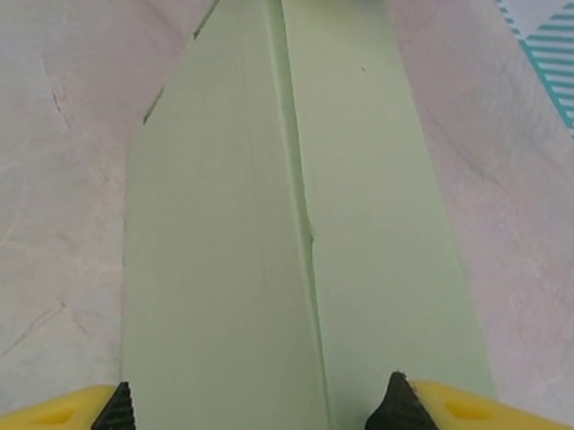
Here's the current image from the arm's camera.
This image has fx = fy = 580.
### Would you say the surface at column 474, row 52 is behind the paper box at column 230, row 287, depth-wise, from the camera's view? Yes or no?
Yes

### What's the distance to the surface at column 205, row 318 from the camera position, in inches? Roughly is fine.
5 inches

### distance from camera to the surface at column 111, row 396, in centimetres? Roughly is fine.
9 centimetres

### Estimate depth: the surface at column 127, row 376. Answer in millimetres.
174 millimetres

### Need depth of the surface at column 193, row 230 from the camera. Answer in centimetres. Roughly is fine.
15 centimetres

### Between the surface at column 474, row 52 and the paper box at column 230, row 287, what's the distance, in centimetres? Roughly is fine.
35 centimetres

